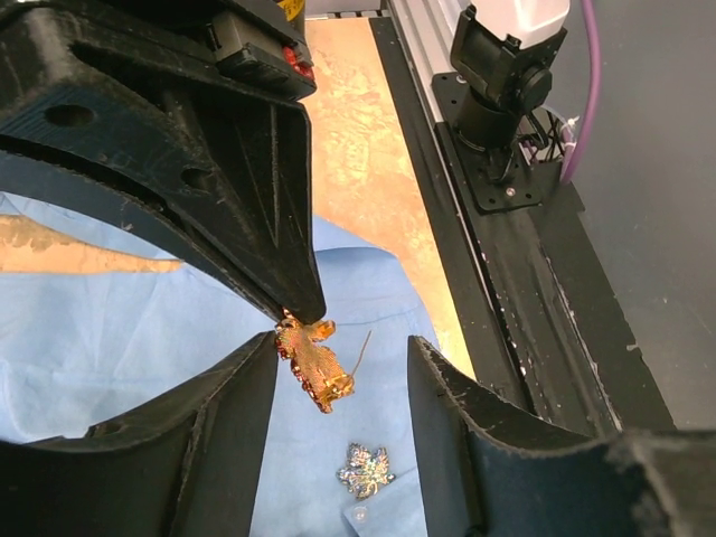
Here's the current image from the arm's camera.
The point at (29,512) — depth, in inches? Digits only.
1.6

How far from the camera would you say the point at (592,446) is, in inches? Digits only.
1.5

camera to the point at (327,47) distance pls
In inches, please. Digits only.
21.7

